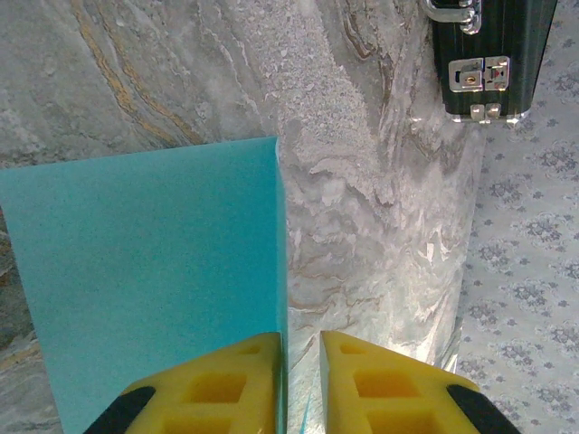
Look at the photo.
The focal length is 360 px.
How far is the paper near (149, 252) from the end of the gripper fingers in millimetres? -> Around 53 millimeters to the paper.
